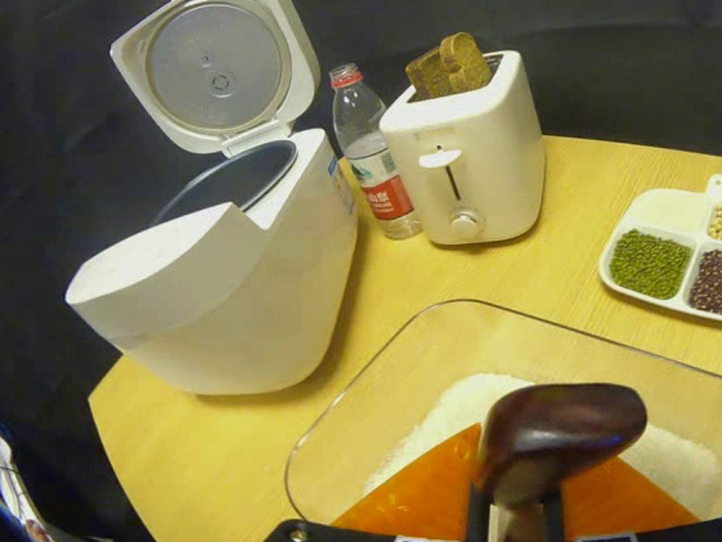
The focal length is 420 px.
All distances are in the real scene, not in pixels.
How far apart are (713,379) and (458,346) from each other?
200 mm

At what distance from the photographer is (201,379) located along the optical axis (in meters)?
0.32

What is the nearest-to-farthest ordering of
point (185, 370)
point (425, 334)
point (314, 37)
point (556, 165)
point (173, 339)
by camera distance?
point (173, 339) → point (185, 370) → point (425, 334) → point (556, 165) → point (314, 37)

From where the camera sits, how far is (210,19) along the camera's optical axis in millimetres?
350

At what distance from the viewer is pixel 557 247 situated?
0.36 meters

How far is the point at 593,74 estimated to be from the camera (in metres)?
0.44

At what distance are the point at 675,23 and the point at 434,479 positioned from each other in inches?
22.39

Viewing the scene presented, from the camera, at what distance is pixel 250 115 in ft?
1.47

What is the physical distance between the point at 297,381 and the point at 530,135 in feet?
1.14

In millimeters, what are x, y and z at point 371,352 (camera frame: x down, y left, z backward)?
(82, -7, -372)

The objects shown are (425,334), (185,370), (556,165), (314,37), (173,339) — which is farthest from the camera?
(314,37)

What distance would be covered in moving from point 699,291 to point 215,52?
542 mm

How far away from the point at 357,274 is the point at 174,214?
0.24 meters

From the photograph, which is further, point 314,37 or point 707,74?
point 314,37

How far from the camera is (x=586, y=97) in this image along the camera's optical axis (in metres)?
0.48

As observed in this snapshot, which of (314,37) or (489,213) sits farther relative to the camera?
(314,37)

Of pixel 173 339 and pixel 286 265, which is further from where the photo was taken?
pixel 286 265

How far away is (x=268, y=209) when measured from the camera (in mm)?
328

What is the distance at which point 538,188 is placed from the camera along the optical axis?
15.39 inches

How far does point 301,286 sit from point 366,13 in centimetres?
57.9

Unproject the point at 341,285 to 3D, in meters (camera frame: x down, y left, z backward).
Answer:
(0.015, 0.019, -0.400)

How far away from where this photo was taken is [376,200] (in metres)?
0.43

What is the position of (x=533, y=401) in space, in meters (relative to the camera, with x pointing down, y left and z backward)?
(0.031, -0.033, -0.076)
